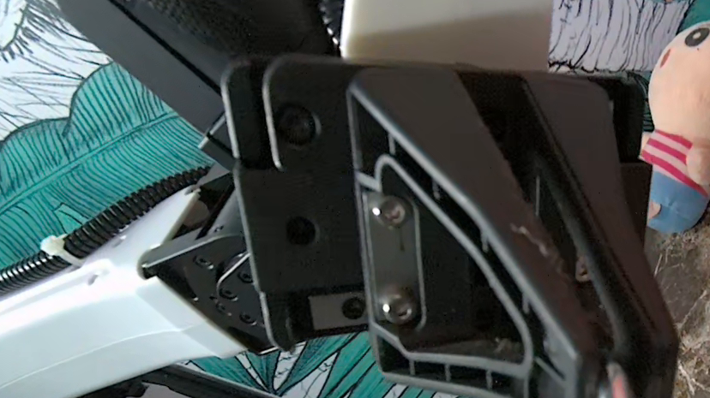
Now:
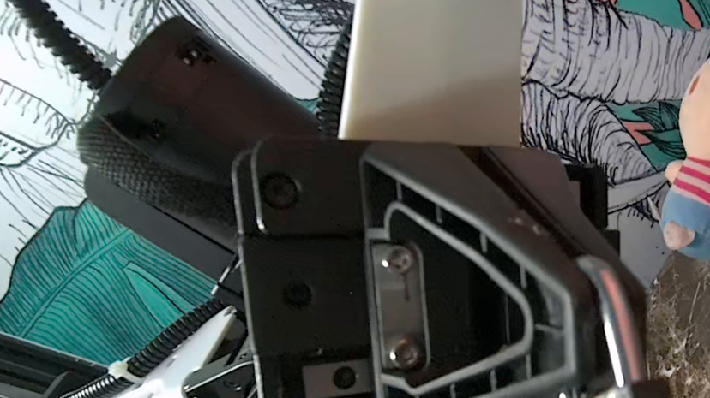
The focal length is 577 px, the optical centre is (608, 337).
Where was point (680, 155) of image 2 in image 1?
[648, 127]
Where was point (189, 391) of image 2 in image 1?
moved
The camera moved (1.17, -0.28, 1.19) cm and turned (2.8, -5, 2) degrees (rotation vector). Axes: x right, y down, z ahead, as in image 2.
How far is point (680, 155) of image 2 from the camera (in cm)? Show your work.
In image 1: (648, 127)
Lens distortion: small, but non-square pixels can throw off triangulation
Estimated depth ≈ 64.2 cm
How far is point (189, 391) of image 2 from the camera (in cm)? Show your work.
In image 1: it moved, so can't triangulate
Estimated depth ≈ 26.1 cm
